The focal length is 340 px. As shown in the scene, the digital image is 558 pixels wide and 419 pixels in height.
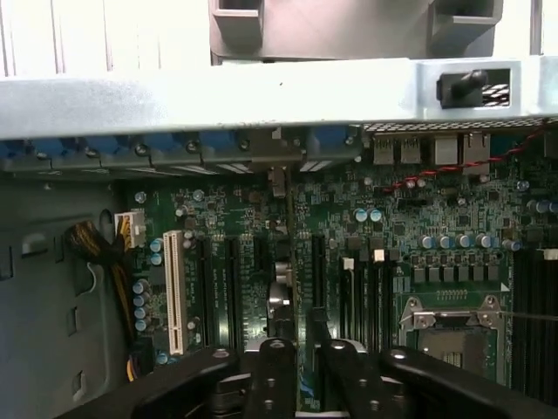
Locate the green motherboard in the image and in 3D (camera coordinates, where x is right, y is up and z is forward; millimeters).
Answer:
[437, 218], at (113, -3, 242)

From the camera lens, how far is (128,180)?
0.796ft

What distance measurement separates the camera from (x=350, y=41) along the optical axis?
9.82 inches

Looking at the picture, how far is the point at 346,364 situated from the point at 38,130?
0.107 metres

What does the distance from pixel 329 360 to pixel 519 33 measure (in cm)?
28.4

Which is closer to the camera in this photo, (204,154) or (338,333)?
(204,154)

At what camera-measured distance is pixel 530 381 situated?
247mm

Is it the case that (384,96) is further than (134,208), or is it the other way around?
(134,208)

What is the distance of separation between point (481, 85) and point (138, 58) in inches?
9.71

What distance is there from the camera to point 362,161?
23.8 cm

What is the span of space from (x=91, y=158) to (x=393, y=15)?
0.230m

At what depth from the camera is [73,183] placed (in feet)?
0.635

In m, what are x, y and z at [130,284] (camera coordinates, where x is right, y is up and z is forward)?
(-0.105, -0.050, 0.244)

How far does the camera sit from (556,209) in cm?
23.3

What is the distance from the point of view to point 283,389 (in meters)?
0.083

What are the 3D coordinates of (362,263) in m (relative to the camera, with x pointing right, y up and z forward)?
(0.057, -0.033, 0.231)

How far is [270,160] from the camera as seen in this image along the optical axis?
134mm

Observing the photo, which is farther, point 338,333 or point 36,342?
point 338,333
